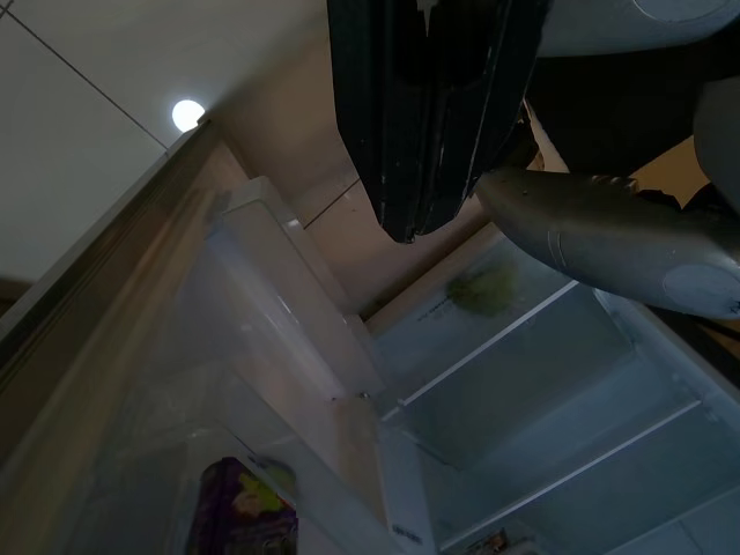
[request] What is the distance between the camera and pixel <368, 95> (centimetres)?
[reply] Estimated at 7.0 centimetres.
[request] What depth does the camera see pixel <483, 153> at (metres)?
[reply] Its depth is about 0.079 metres.
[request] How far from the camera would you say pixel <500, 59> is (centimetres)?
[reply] Maybe 6.6 centimetres.
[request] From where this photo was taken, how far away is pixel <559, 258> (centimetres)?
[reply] It's roughly 40.4 centimetres from the lens.
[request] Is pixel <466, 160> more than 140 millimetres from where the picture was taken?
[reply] Nope.
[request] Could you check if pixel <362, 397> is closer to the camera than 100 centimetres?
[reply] Yep.
